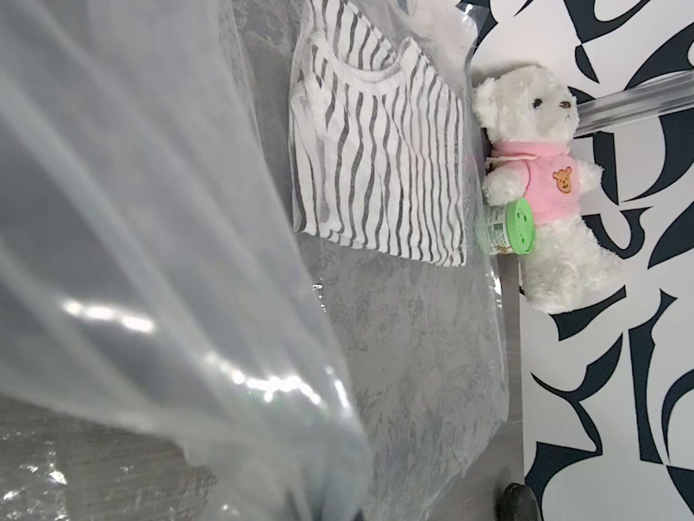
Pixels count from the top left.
camera-to-pixel 425,434 distance: 45.7 cm
pixel 619,122 depth estimate: 73.0 cm
pixel 412,500 vs pixel 422,33 nearer: pixel 412,500
pixel 661,78 or pixel 371,341 farther away: pixel 661,78
pixel 620,193 distance from viewpoint: 71.1 cm
